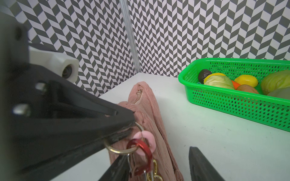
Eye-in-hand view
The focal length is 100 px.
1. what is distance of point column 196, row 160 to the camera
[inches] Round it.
3 inches
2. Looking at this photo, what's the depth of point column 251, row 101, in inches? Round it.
10 inches
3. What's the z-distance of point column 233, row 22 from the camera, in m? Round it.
0.37 metres
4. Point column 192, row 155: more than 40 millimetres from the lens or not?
yes
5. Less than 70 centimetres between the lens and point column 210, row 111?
yes
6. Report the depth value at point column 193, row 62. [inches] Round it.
18 inches
